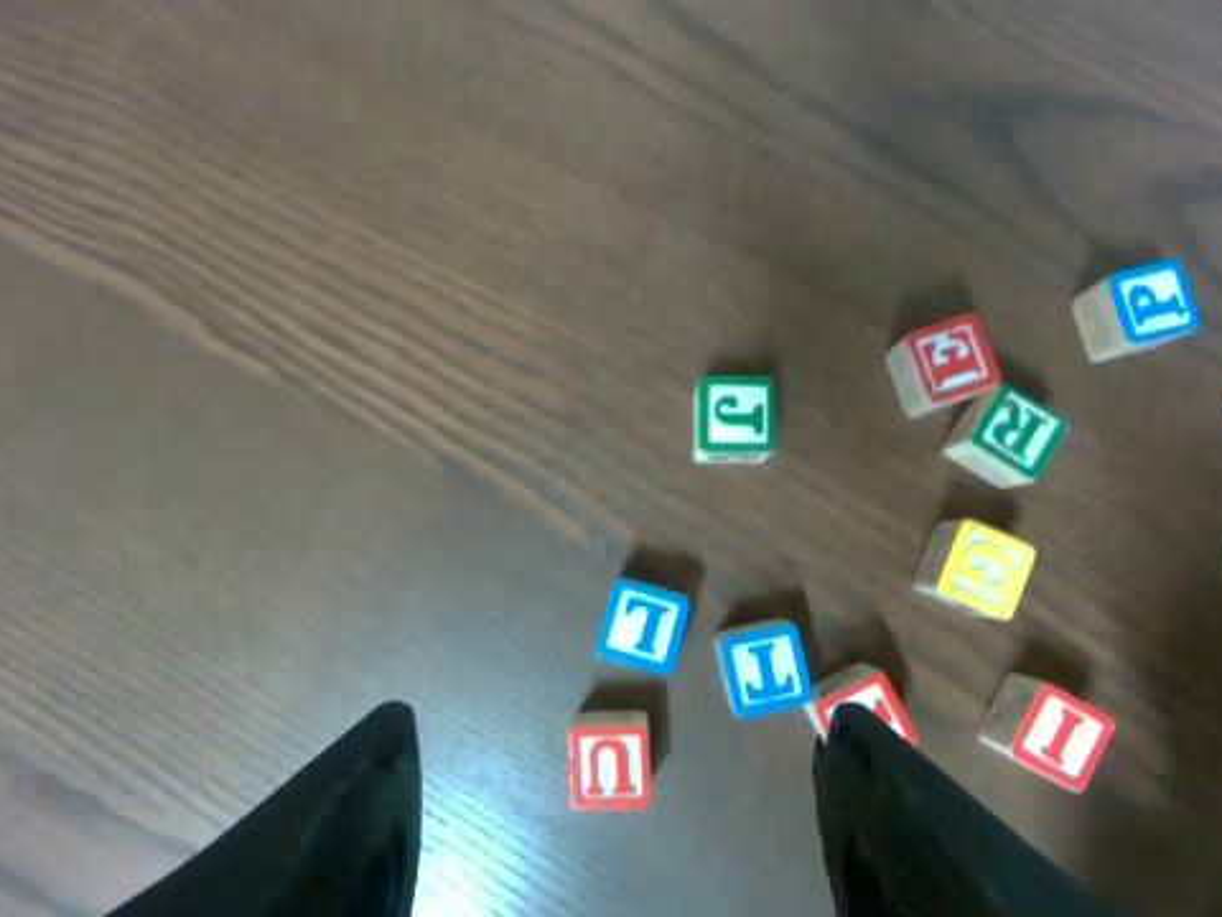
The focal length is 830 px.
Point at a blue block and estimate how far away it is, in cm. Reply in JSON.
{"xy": [647, 610], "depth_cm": 31.6}
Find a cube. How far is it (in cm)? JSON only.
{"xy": [943, 360], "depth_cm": 32.4}
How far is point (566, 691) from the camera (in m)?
0.342
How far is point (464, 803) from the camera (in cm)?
33.8
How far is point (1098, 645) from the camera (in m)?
0.337
